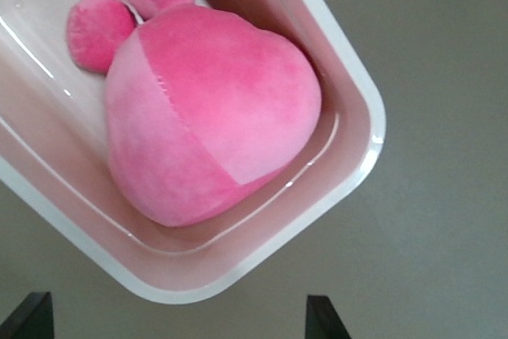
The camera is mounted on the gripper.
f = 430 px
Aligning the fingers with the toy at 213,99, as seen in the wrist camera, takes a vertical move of eight centimetres up.
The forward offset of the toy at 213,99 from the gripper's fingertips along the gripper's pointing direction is fourteen centimetres.
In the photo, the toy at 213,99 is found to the right of the gripper.
